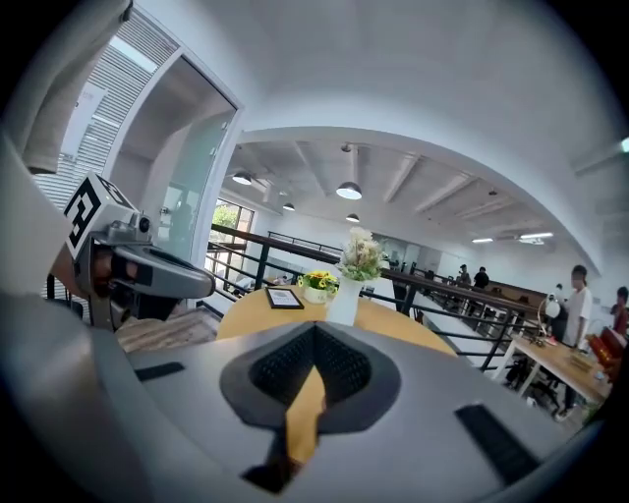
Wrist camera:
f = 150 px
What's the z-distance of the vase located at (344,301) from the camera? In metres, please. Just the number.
0.385
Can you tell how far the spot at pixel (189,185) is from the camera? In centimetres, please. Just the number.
122.2
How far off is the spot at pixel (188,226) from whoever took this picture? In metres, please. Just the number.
1.217
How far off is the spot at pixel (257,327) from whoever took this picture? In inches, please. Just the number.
15.8
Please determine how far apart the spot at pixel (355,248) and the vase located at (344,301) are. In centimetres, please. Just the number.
14.8
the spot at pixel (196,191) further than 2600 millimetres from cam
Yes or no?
No
